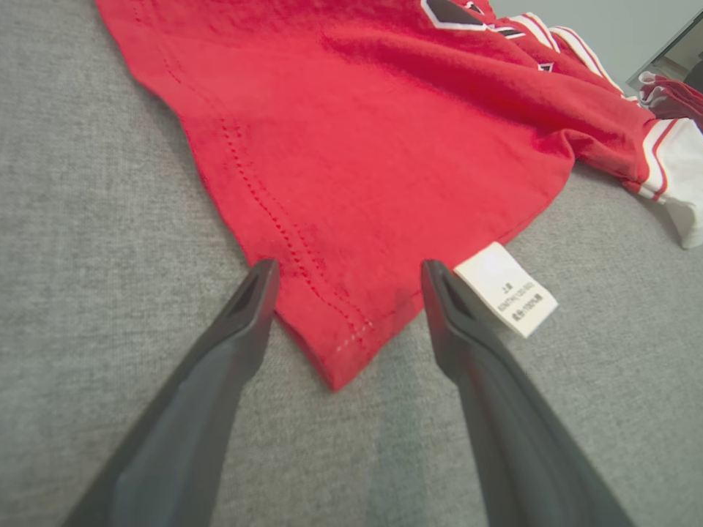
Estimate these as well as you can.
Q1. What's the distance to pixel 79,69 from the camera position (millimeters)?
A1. Around 105 millimeters

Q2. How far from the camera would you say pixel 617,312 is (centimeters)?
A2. Around 16.5 centimeters

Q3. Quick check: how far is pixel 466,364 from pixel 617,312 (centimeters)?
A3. Around 13.2 centimeters

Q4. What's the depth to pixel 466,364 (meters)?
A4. Around 0.076 meters

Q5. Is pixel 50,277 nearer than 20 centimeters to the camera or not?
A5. Yes

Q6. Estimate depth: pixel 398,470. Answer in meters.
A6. Around 0.094 meters

